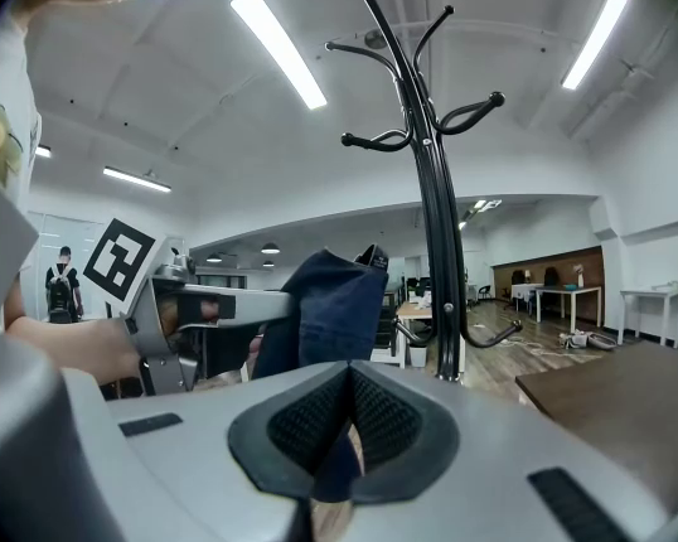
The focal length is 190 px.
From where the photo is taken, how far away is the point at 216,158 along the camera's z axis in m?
2.65

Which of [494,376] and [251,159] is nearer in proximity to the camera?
[494,376]

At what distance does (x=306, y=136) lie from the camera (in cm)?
246.7

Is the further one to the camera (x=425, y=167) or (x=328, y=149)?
(x=328, y=149)

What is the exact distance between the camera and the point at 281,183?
2948 mm

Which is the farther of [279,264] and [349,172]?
[279,264]

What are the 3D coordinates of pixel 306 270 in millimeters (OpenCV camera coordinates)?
(-28, -1, 162)

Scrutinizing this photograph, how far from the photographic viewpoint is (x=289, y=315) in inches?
6.57

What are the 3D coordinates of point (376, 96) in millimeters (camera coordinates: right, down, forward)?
(438, -2179, 1847)

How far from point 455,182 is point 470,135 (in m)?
0.77

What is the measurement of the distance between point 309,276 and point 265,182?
3.50m

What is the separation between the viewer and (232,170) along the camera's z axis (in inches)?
118.91

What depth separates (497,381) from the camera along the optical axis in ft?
4.79

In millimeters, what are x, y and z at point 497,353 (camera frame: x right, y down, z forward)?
(2204, 1165, 2053)

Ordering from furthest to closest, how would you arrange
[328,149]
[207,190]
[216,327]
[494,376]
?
1. [207,190]
2. [328,149]
3. [494,376]
4. [216,327]

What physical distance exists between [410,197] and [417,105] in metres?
2.38

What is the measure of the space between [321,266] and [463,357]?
2410 mm

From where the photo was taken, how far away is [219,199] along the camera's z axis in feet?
11.18

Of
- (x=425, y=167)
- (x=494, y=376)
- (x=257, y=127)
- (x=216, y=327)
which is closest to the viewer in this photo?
(x=216, y=327)

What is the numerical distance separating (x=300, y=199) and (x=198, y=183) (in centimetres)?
233.9

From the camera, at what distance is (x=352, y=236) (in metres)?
5.21

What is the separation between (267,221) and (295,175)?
88.6 centimetres

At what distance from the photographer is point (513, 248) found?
12.345ft
